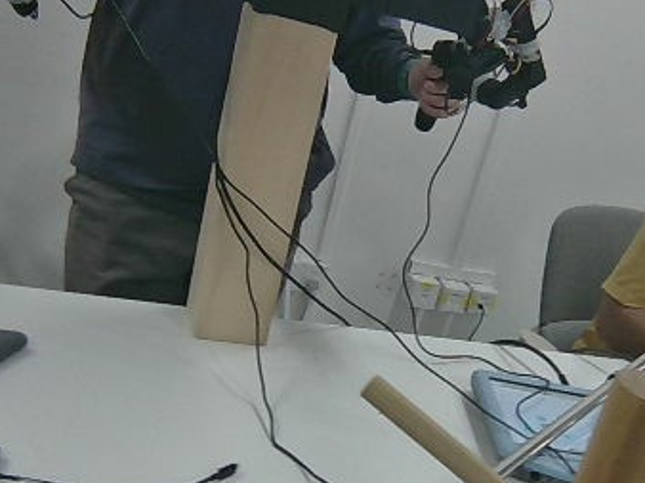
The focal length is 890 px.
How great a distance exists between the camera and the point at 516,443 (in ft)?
3.22

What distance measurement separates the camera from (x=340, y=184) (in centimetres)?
257.1

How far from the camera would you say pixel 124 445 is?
2.810ft

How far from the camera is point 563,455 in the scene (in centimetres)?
97.8

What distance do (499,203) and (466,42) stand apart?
1612 mm

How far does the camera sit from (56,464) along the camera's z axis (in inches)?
31.57

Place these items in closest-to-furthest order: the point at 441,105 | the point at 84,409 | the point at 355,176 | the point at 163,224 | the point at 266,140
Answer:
the point at 84,409
the point at 266,140
the point at 441,105
the point at 163,224
the point at 355,176

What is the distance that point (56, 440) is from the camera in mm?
840

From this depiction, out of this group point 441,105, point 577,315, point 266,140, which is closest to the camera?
point 266,140

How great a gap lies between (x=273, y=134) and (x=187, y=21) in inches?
12.86

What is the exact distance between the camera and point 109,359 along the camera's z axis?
101.1 cm

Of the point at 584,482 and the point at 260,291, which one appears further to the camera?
the point at 260,291

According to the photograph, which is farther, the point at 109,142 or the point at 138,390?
the point at 109,142

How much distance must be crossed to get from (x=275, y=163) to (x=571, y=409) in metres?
0.46

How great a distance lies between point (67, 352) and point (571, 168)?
2.00 m

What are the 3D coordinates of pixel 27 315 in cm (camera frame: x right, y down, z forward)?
(-34.9, 8.9, 106.4)

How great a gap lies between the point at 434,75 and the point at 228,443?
567 mm

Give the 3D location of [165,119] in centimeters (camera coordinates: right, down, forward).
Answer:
(-23.0, -17.8, 133.7)

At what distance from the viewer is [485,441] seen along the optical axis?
40.52 inches

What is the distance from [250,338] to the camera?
1138mm

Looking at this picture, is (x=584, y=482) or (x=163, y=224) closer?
(x=584, y=482)

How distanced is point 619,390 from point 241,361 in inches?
33.64

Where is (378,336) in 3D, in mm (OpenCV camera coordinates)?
(80, 136, 1261)
